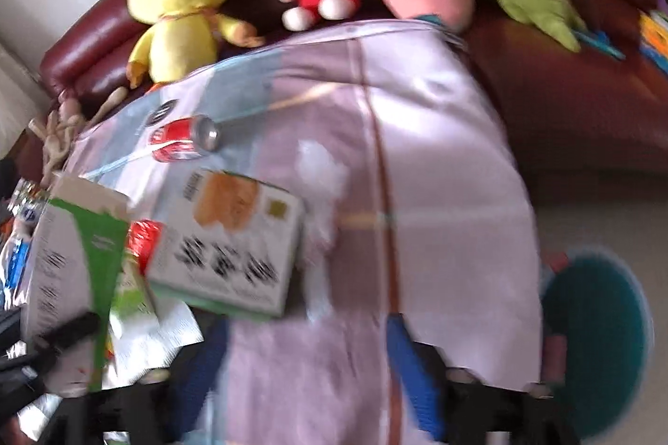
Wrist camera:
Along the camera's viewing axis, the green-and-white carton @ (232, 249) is 196 mm out.
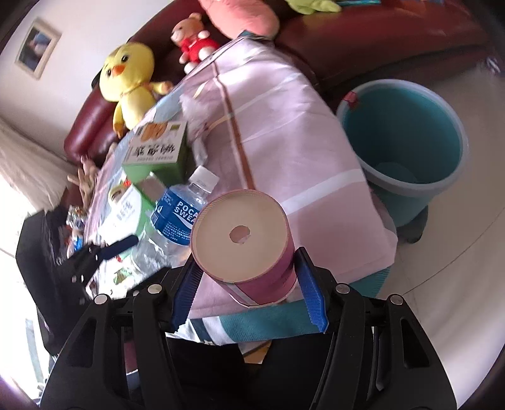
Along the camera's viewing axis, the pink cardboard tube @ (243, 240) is 99 mm out.
